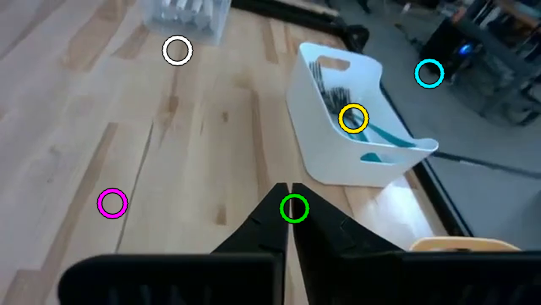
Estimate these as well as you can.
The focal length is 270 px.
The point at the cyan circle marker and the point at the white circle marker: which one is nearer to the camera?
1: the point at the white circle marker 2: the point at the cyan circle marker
1
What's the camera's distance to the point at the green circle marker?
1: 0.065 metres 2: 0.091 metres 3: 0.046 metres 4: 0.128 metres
2
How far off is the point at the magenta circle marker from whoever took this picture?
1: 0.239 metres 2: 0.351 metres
1
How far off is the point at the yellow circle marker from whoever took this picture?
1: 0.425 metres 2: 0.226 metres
1
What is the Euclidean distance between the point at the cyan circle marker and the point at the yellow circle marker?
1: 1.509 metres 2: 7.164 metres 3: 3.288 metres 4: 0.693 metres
3
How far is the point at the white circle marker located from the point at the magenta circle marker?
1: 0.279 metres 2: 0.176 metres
1
